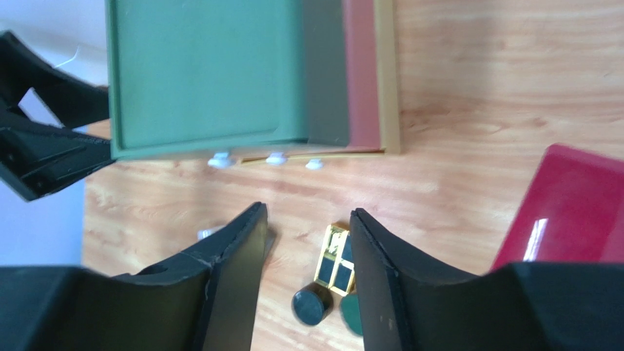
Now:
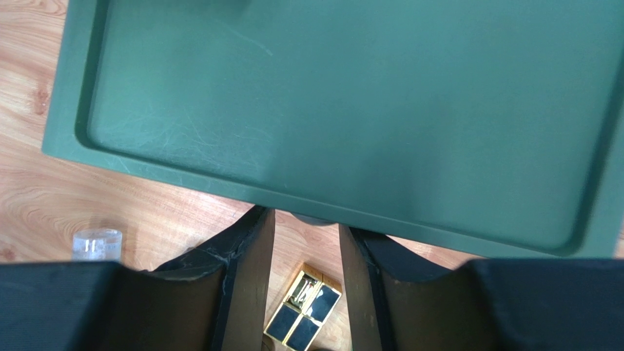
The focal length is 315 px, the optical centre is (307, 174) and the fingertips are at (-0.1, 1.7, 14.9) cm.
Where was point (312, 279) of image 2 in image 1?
[339, 230]
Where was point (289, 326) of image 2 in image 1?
[331, 272]
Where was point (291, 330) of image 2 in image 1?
[333, 275]
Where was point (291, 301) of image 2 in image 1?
[328, 251]
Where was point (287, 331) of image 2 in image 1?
[330, 276]
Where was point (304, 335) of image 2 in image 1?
[342, 279]
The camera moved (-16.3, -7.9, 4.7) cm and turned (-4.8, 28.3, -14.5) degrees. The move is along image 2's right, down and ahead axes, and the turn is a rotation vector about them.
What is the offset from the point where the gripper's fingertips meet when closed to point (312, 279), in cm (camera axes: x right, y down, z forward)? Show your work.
Same point in image 1: (339, 230)
Lens distortion: small
Corrected for the turn = (339, 230) rotated by (4.8, -28.3, 14.5) degrees = (165, 192)
Parallax in x = 165 − 312 = -147 px
Pixels from centre = 165 − 307 = -142 px
Depth = (focal length × move right − pixels from centre × move ahead) / parallax = (315 × (-16.3) − (-142) × 4.7) / (-147) = (-5134.5 − (-667.4)) / (-147) = -4467.1 / (-147) = 30.4 cm
Right of the camera = (x − centre x) × depth / focal length = (312 − 307) × 30.4 / 315 = 0.5 cm
Down from the camera = (y − centre y) × depth / focal length = (279 − 174) × 30.4 / 315 = 10.1 cm
Offset = (right, down, depth) − fingertips = (0.5, 10.1, 30.4) − (-0.1, 1.7, 14.9) = (0.6, 8.4, 15.5) cm
Between the fingers? no
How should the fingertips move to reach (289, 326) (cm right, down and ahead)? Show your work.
Same point in image 1: (331, 272)
Lens distortion: small
Corrected for the turn = (331, 272) rotated by (4.8, -28.3, 14.5) degrees = (145, 235)
Parallax in x = 145 − 289 = -144 px
Pixels from centre = 145 − 307 = -162 px
Depth = (focal length × move right − pixels from centre × move ahead) / parallax = (315 × (-16.3) − (-162) × 4.7) / (-144) = (-5134.5 − (-761.4)) / (-144) = -4373.1 / (-144) = 30.4 cm
Right of the camera = (x − centre x) × depth / focal length = (289 − 307) × 30.4 / 315 = -1.7 cm
Down from the camera = (y − centre y) × depth / focal length = (326 − 174) × 30.4 / 315 = 14.7 cm
Offset = (right, down, depth) − fingertips = (-1.7, 14.7, 30.4) − (-0.1, 1.7, 14.9) = (-1.6, 13.0, 15.5) cm
Between the fingers? no
